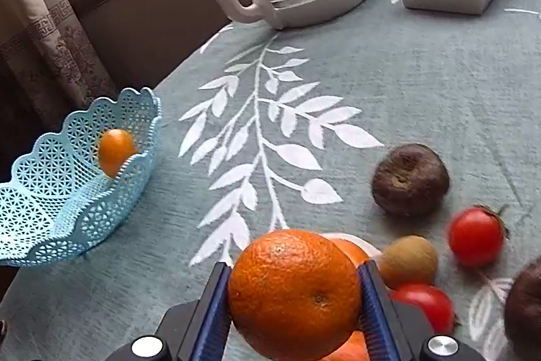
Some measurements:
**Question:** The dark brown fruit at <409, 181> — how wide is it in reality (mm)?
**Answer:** Approximately 42 mm.

